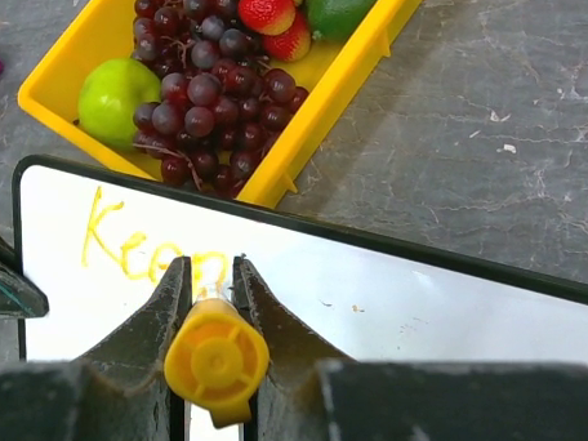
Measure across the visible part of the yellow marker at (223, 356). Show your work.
Real span ≈ 1.4 cm
Edges: (187, 400), (249, 326)
Span in pixels = √((249 − 187)² + (400 − 326)²) = 97 px
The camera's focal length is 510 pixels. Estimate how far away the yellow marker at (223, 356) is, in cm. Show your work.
Distance from the camera = focal length × real span ÷ span in pixels = 510 × 1.4 ÷ 97 = 7.4 cm
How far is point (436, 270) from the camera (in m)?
0.181
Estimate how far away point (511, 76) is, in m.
0.343
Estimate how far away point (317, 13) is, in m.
0.363
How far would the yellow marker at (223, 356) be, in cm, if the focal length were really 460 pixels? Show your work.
Distance from the camera = focal length × real span ÷ span in pixels = 460 × 1.4 ÷ 97 = 6.6 cm
